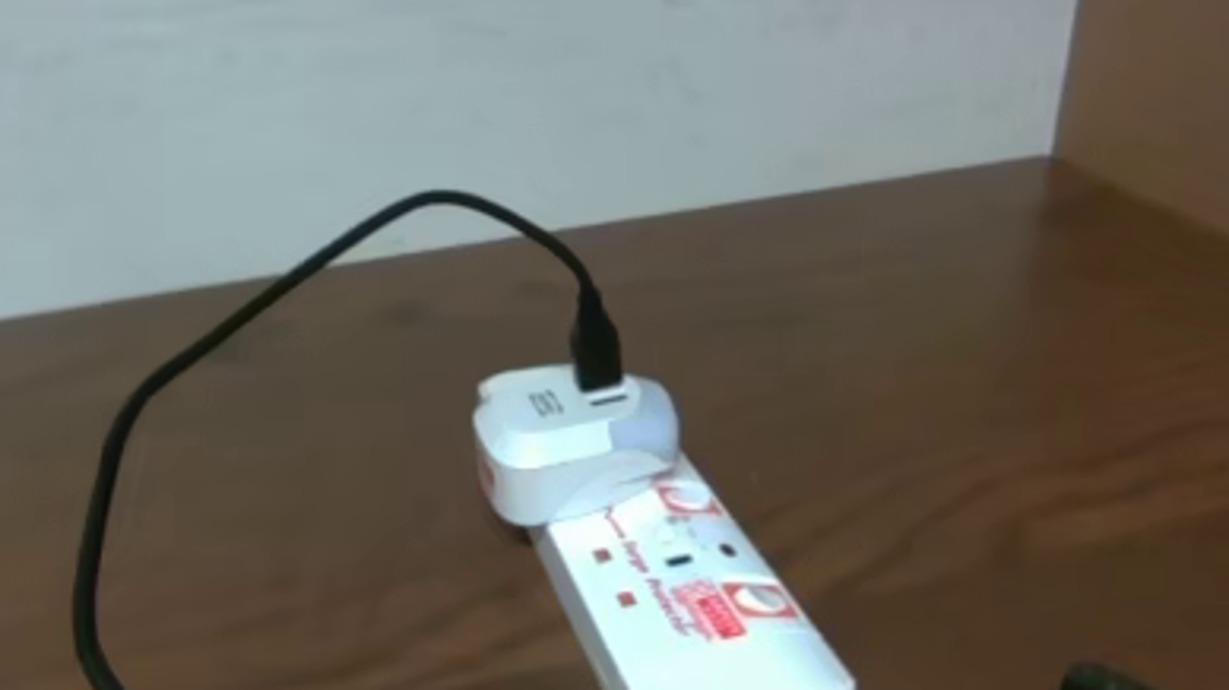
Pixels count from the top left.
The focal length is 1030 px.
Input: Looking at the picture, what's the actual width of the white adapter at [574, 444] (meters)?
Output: Approximately 0.069 m
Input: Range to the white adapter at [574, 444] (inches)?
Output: Approximately 13.4 in
